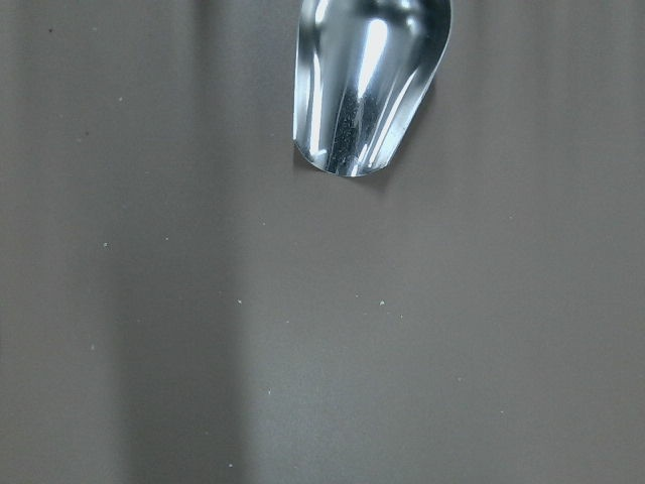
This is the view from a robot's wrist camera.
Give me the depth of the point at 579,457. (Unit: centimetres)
Roughly 34.9 cm.
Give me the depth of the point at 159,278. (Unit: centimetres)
Roughly 33.4 cm.
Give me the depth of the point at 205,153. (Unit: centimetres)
Roughly 33.3 cm.
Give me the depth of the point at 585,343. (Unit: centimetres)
Roughly 34.7 cm.
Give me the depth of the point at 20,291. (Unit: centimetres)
Roughly 33.0 cm.
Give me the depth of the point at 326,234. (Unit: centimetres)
Roughly 33.8 cm.
